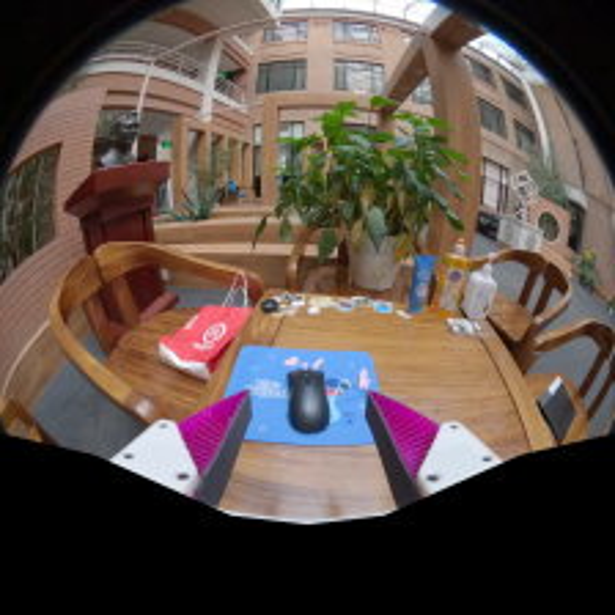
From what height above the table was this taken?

It's 12.5 in up.

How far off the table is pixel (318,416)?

Its height is 1.2 in.

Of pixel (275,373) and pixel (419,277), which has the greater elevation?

Pixel (419,277) is higher.

